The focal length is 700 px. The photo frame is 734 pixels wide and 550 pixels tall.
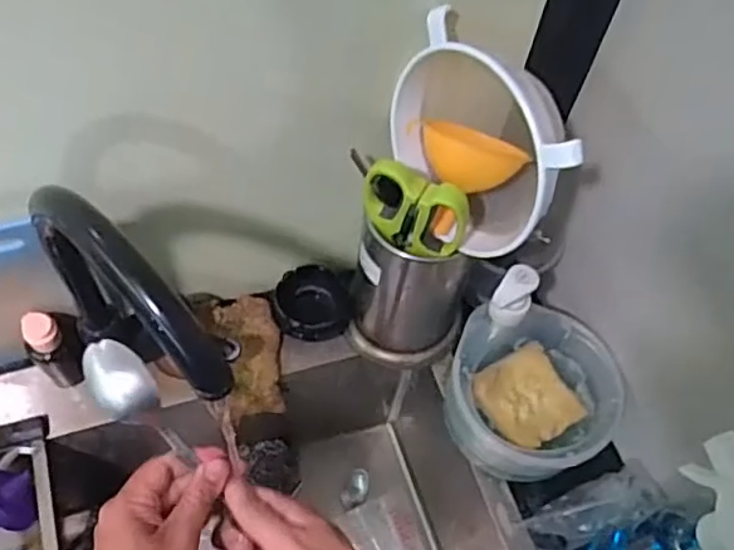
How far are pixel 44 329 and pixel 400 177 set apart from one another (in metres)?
0.315

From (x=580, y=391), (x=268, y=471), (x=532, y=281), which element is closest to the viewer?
(x=532, y=281)

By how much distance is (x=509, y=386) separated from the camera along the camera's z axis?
0.602 m

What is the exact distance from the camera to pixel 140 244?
59.2cm

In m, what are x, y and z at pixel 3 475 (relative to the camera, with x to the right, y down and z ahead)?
(-0.328, 0.181, 0.603)

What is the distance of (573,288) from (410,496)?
318mm

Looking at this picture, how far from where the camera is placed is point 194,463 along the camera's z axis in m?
0.482

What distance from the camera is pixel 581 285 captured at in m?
0.636

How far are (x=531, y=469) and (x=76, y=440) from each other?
429mm

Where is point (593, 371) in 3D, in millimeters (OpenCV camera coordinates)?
(199, 86, 620)

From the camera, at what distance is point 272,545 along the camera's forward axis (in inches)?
17.89

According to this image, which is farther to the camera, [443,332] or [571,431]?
[443,332]

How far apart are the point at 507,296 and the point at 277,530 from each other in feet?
0.817

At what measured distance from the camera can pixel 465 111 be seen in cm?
54.6

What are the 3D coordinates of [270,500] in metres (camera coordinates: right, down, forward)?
(-0.068, 0.159, 0.478)

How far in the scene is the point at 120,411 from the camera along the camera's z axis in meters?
0.471

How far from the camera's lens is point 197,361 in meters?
0.579

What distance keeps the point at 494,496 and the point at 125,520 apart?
0.327 meters

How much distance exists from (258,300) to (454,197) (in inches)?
10.56

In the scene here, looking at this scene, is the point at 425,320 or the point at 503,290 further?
the point at 425,320

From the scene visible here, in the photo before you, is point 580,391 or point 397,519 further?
point 397,519

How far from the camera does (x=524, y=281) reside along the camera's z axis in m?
0.554

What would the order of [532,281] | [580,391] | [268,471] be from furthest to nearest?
[268,471]
[580,391]
[532,281]
